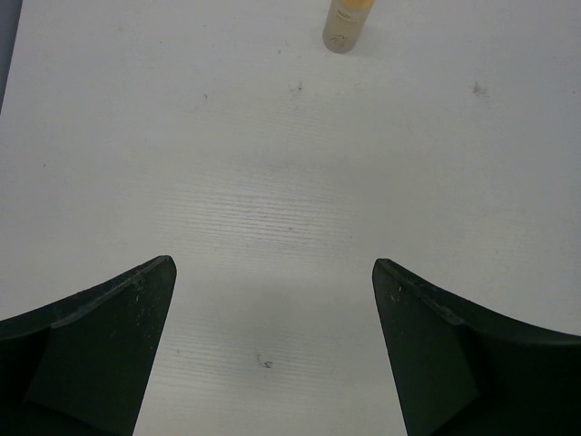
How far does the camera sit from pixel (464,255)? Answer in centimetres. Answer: 35.4 cm or so.
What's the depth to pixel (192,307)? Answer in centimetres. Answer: Maybe 33.3 cm.
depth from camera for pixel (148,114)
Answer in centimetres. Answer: It's roughly 34.9 cm from the lens.
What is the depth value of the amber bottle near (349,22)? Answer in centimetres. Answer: About 31.9 cm from the camera.
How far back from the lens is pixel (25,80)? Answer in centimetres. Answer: It's 34.5 cm away.
